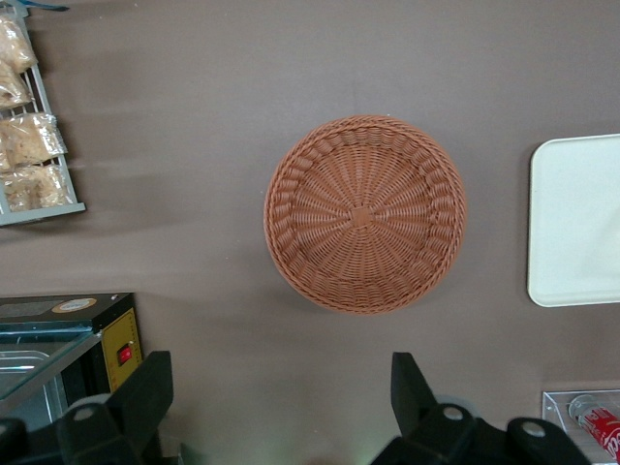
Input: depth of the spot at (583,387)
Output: Its depth is about 63.9 centimetres.
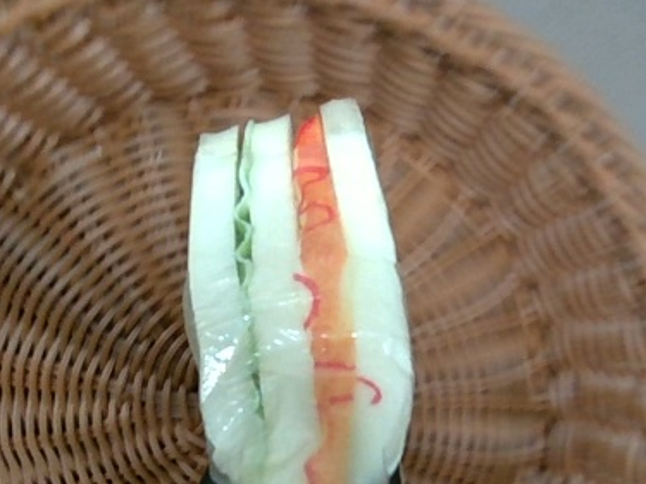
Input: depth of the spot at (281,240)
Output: Its depth is about 15.2 centimetres.
